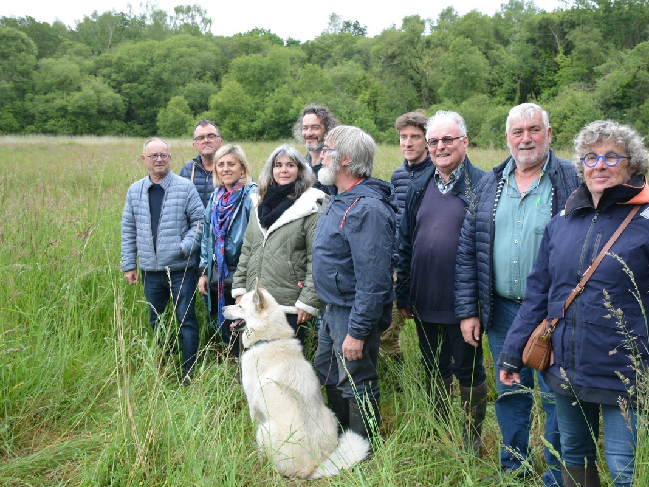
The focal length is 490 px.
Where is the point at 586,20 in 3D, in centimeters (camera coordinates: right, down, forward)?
(2162, -1842, 4016)

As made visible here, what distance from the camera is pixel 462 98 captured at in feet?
123

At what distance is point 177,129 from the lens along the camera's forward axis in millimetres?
41904

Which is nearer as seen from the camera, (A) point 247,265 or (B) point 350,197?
(B) point 350,197

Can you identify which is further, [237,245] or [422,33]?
[422,33]

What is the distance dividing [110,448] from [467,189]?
2.55 m

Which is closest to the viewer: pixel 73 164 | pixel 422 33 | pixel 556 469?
pixel 556 469

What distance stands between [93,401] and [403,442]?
2221 millimetres

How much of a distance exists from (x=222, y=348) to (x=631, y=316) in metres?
3.57

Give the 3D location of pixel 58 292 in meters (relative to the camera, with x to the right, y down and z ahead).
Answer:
(-2.48, 0.45, 4.69)

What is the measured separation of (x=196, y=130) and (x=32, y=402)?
309 cm

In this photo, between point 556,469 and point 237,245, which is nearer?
point 556,469

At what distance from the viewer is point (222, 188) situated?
15.1ft

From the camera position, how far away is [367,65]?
53.1 metres

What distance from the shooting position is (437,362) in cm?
334

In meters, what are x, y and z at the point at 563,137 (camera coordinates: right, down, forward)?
(10.52, -4.65, 21.40)

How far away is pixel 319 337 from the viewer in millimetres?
3436

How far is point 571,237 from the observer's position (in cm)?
221

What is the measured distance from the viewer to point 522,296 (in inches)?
109

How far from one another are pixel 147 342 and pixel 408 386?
240cm

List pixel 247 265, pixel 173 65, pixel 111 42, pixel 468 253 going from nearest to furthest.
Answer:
pixel 468 253 < pixel 247 265 < pixel 173 65 < pixel 111 42

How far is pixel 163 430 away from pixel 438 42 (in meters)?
43.2

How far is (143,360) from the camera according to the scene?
12.7ft
